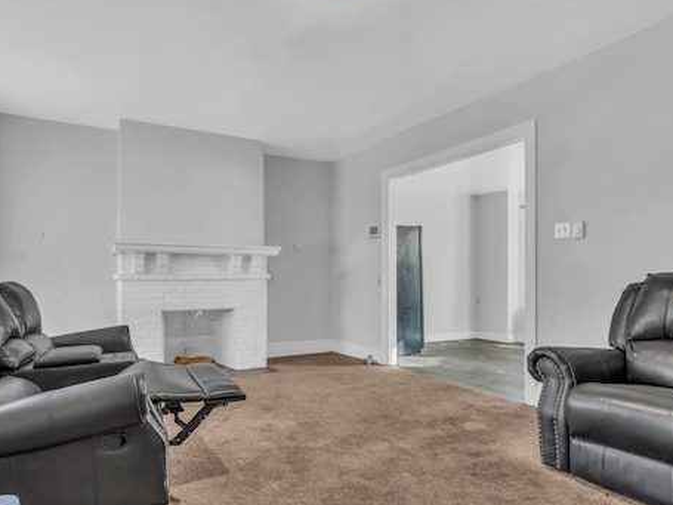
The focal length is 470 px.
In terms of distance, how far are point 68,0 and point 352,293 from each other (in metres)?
4.15

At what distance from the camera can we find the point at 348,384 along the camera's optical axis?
14.2ft

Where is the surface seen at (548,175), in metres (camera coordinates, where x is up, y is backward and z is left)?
(0.58, -3.69, -1.61)

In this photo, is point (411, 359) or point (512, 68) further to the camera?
point (411, 359)

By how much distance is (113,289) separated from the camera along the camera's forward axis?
190 inches

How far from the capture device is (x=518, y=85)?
12.8 feet

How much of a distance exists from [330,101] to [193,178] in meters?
1.76

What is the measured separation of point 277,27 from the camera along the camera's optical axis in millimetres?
3009

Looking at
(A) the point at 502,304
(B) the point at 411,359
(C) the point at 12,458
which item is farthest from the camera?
(A) the point at 502,304

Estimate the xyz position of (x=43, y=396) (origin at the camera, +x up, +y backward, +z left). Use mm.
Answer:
(-537, -1673, 1095)

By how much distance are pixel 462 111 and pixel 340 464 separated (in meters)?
3.30

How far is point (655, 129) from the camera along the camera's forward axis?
3.06 m

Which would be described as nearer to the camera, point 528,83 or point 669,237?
point 669,237

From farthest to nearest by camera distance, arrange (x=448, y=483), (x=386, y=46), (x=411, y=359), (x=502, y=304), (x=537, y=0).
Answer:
(x=502, y=304) > (x=411, y=359) > (x=386, y=46) > (x=537, y=0) > (x=448, y=483)

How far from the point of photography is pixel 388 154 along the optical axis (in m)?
5.38

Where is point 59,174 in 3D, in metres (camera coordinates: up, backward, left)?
(0.79, -4.66, 2.81)

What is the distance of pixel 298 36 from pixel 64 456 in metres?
2.73

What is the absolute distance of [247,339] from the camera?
5.17 metres

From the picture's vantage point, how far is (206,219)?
5108 millimetres

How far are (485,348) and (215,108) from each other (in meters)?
4.85

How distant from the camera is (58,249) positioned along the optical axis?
15.1ft

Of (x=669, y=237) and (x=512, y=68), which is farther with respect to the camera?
(x=512, y=68)

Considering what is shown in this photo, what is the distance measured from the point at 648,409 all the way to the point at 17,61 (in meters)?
4.47
